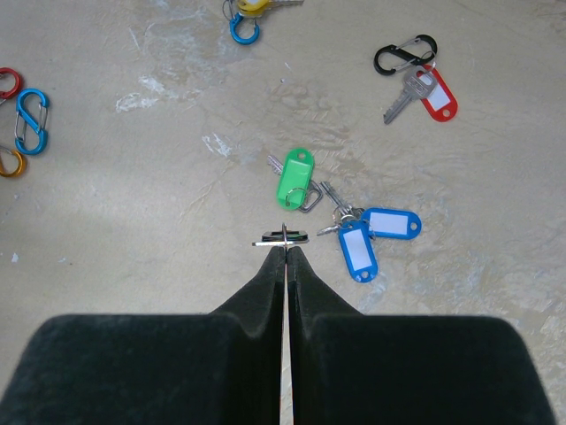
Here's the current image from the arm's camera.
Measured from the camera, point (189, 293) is 270 millimetres away.
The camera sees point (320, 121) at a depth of 274 millimetres.
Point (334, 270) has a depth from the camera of 271 millimetres.
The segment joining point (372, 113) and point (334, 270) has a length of 127 millimetres.
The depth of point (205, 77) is 274 millimetres.
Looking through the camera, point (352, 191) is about 273 millimetres away.
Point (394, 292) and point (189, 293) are 160 millimetres apart.
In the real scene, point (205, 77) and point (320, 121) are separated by 98 millimetres, point to point.
